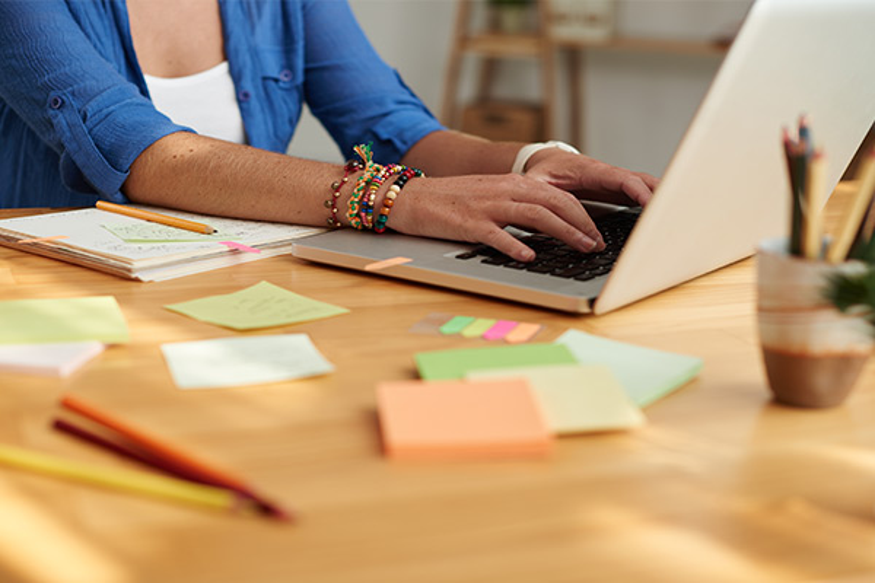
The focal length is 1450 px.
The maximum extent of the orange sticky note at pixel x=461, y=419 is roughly 7.6 centimetres.
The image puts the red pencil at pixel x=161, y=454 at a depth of 63.0 centimetres.
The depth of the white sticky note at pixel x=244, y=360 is 75.6 centimetres.
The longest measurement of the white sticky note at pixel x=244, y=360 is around 8.1 centimetres.
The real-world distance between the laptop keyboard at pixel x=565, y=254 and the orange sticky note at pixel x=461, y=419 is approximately 30.4 centimetres.
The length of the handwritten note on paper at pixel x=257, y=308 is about 10.4 centimetres.
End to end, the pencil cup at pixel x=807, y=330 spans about 8.2 centimetres.
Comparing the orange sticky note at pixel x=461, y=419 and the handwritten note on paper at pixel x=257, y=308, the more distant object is the handwritten note on paper.
